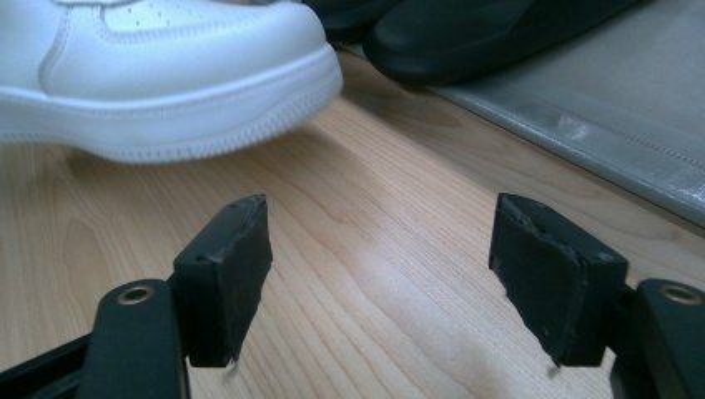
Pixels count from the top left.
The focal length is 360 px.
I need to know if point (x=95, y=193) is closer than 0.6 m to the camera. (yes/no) Yes
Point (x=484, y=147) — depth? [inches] Roughly 8.1 in from the viewpoint.
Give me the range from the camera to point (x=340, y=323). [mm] 166 mm from the camera.
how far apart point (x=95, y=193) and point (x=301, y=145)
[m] That's roughly 0.157 m.
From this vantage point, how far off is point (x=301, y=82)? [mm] Roughly 157 mm.
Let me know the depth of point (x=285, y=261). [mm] About 191 mm.
